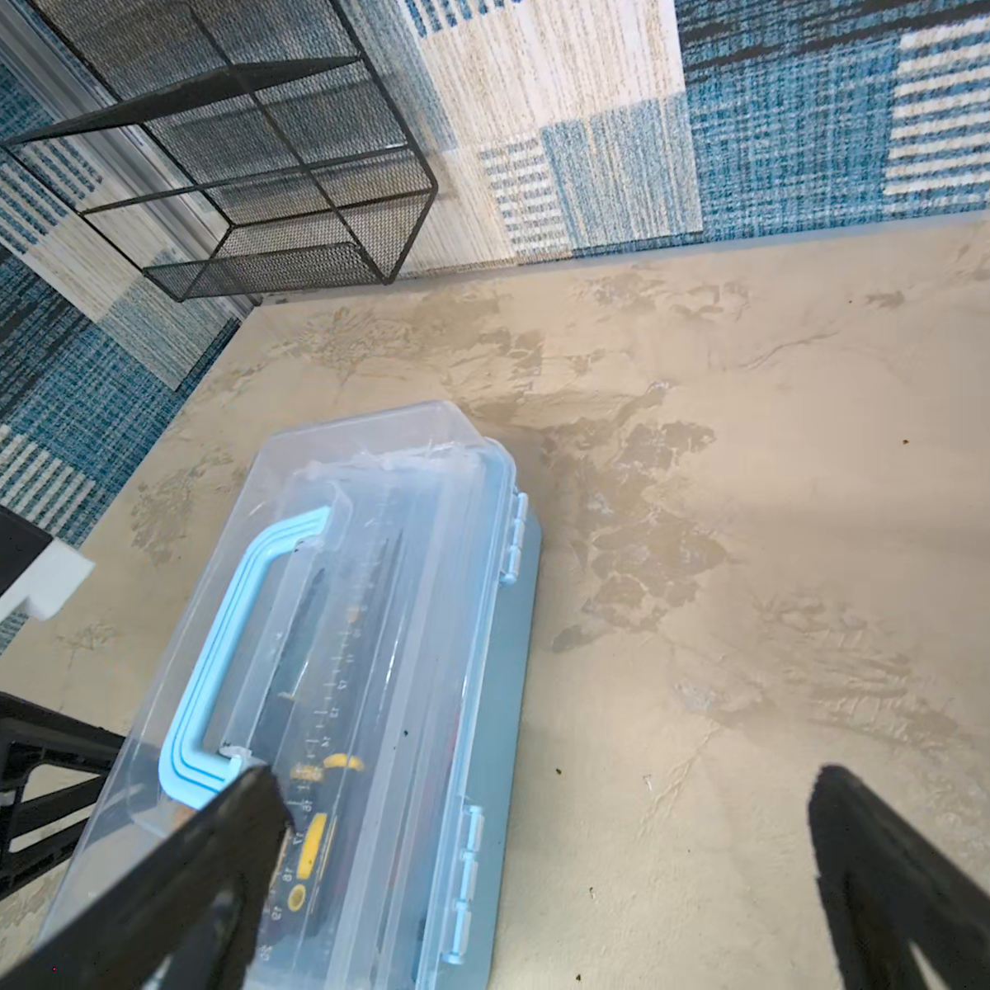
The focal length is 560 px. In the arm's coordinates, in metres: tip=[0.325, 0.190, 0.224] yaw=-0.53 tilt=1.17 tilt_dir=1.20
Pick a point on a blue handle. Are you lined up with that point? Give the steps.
Blue handle: at (193, 771)
Where the gripper would land, going straight down: (704, 901)
Error right in the picture ~ -0.217 m
Error up in the picture ~ 0.049 m
Picture right, in the arm's axes = (cos(yaw), sin(yaw)) = (cos(-0.53), sin(-0.53)) = (0.863, -0.506)
Picture up, in the arm's axes = (-sin(yaw), cos(yaw)) = (0.506, 0.863)
Move = error right * picture right + error up * picture up = -0.217 * (0.863, -0.506) + 0.049 * (0.506, 0.863) = (-0.162, 0.152) m
Goal = tip + move = (0.325, 0.190) + (-0.162, 0.152) = (0.163, 0.342) m
Length of the move = sqrt((-0.162)**2 + 0.152**2) = 0.222 m
Lined up (within 0.02 m)? 0.222 >= 0.02, so no
